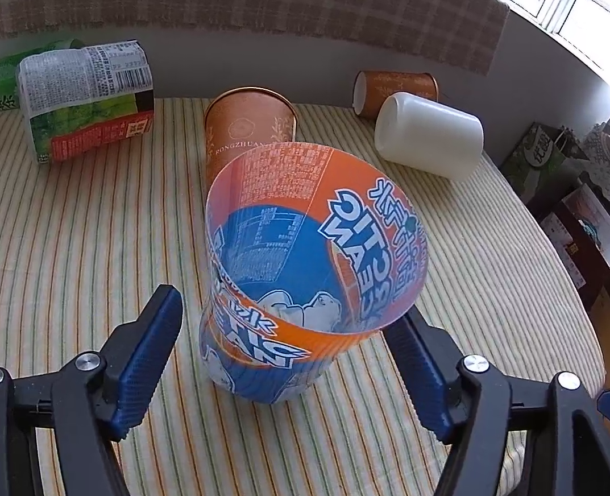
Question: Pick the farther one: the spot at (x=309, y=344) or the spot at (x=210, y=159).
Answer: spot at (x=210, y=159)

Question: Give the depth of the spot at (x=315, y=491) relative to the camera. Report lengths in inches.
Answer: 6.2

Question: Does this frame include the orange paper cup? True or false?
Answer: true

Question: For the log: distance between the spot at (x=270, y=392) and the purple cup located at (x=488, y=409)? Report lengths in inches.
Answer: no purple cup visible

Question: Find the white cup. Give the pixel, then the depth in inches.
Answer: (x=428, y=136), 11.9 inches

